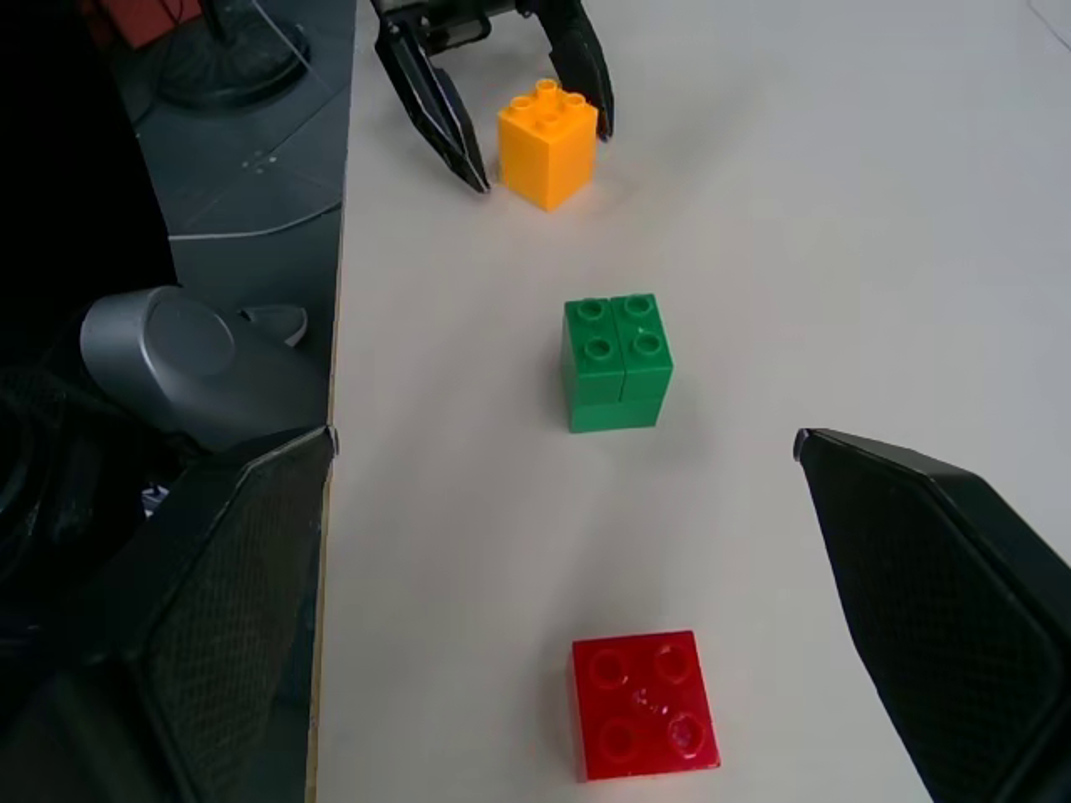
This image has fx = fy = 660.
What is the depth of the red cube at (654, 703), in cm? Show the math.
Actual size ≈ 3.1 cm
Edge pixels: (576, 711), (706, 699)
Size in pixels = √((706 - 576)² + (711 - 699)²) = 131 px
Distance from the camera = focal length · actual size / size in pixels = 660 · 3.1 / 131 = 15.6 cm
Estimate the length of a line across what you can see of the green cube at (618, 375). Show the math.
Actual size ≈ 4.6 cm
Edge pixels: (612, 298), (623, 429)
Size in pixels = √((623 - 612)² + (429 - 298)²) = 131 px
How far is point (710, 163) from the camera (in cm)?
31.2
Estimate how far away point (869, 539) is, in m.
0.082
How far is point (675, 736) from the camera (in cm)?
15.2
